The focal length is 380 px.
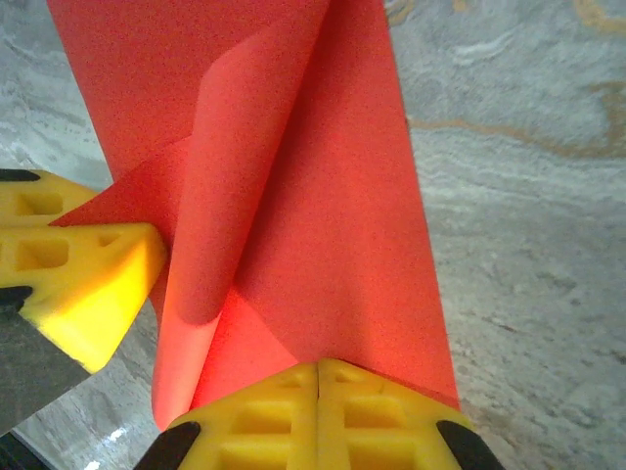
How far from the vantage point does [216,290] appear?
9.7 centimetres

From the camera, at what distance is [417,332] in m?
0.08

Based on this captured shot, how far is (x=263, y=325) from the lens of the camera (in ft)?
0.33

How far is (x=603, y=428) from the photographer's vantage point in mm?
63

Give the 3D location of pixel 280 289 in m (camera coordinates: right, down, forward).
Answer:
(-0.008, 0.013, 0.094)

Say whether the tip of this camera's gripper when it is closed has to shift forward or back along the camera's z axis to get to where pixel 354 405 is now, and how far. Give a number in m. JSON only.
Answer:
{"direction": "back", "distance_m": 0.022}

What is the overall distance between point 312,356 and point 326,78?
0.210ft

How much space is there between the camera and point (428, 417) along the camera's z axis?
0.211 feet

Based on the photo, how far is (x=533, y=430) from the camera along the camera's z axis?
0.07 meters

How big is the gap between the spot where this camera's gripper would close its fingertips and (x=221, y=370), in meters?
0.04

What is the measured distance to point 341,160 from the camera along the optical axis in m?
0.07

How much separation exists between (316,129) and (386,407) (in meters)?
0.06

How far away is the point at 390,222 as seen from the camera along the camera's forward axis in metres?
0.07

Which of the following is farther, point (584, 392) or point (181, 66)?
point (181, 66)

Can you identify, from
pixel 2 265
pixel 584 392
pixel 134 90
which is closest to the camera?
pixel 584 392

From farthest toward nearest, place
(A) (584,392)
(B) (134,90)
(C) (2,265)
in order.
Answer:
1. (B) (134,90)
2. (C) (2,265)
3. (A) (584,392)

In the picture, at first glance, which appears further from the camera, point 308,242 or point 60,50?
point 60,50

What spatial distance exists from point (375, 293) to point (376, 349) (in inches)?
0.52

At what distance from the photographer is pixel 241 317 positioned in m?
0.10

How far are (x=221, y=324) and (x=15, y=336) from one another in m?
0.05

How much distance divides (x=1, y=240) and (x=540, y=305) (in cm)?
11.4

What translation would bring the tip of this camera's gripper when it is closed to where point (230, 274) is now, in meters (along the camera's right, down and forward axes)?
(-0.022, -0.026, 0.003)

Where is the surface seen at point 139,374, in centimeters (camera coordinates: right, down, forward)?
(-7.1, 5.6, 15.3)

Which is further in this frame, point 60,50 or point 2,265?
point 60,50

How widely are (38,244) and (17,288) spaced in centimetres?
1.5

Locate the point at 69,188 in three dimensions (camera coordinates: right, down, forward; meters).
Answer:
(-0.071, -0.014, 0.109)

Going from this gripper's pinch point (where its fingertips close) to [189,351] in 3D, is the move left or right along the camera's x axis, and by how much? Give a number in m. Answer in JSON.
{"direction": "left", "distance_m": 0.037}
